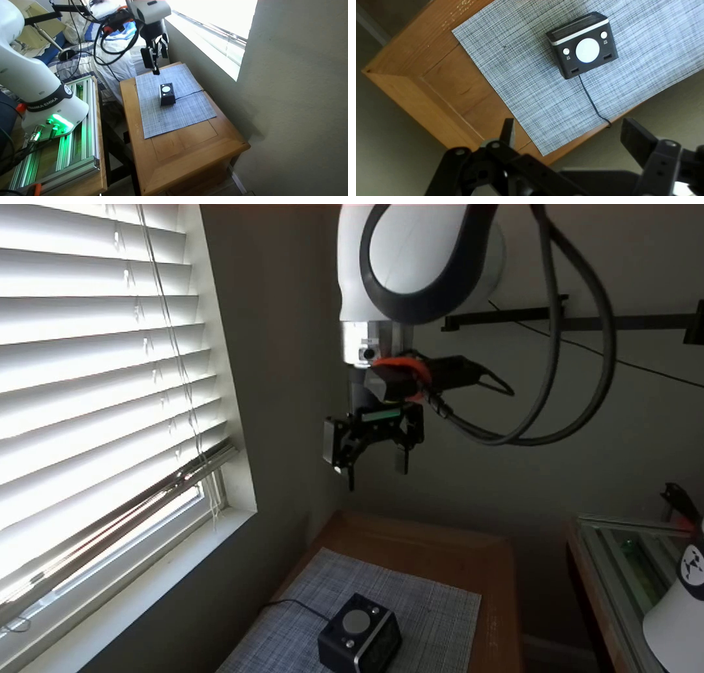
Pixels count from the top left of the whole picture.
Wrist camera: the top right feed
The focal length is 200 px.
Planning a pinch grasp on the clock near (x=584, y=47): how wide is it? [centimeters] Approx. 9.9 centimeters
